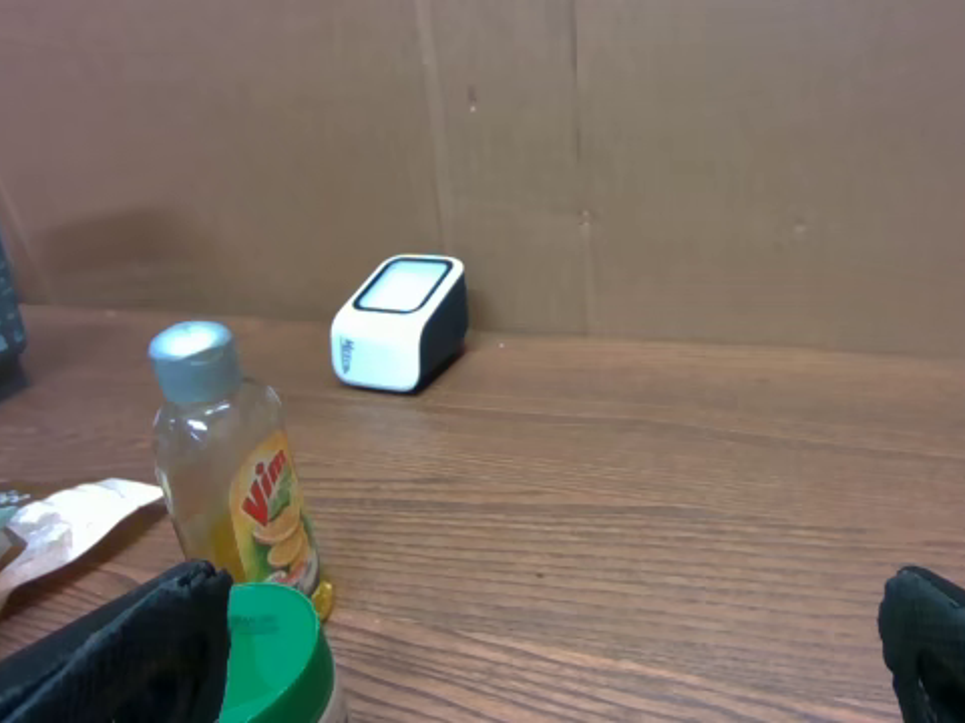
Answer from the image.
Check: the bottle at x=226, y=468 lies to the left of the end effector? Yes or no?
yes
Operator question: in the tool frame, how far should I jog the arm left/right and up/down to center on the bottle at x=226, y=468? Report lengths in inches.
The sideways and vertical offset from the gripper's axis to the bottle at x=226, y=468 is 6 in left and 3 in down.
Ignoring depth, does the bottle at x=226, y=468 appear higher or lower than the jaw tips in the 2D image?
In the 2D image, the bottle at x=226, y=468 appears higher than the jaw tips.
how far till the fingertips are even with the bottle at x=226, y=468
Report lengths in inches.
Moving straight along its axis, the tool tip reaches the level of the bottle at x=226, y=468 after 6 in.
